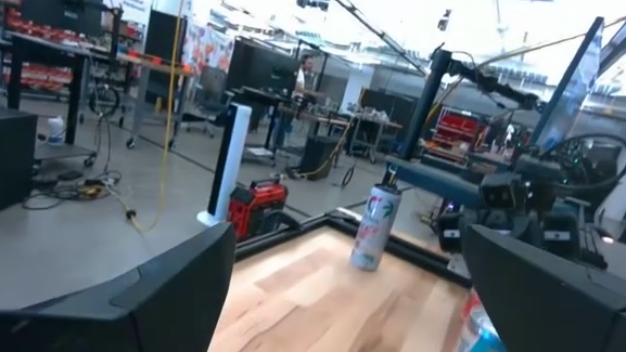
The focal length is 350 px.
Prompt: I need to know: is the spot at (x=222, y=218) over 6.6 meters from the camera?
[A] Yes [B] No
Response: B

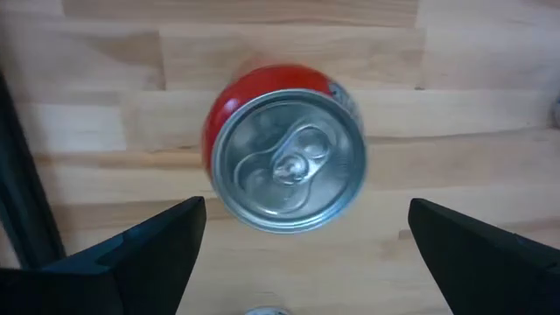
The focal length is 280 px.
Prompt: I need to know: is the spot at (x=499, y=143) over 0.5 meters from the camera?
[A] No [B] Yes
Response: A

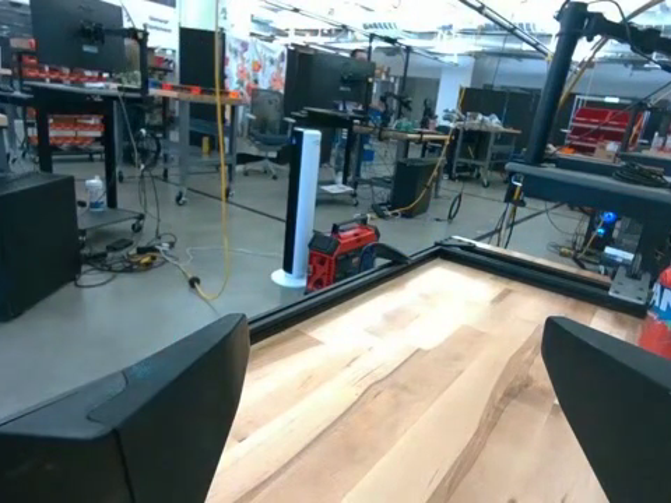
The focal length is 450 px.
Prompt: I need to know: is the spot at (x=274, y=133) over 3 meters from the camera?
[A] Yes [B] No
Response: A

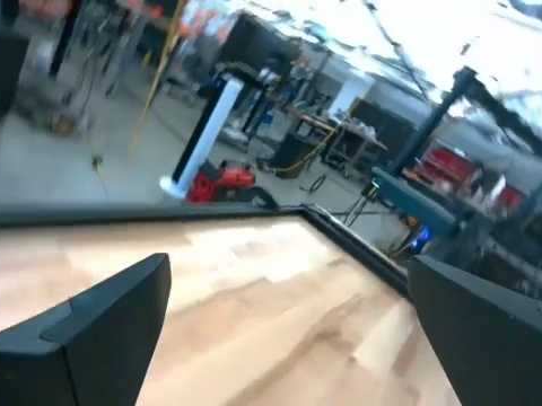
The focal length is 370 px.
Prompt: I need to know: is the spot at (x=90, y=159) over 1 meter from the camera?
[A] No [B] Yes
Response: B

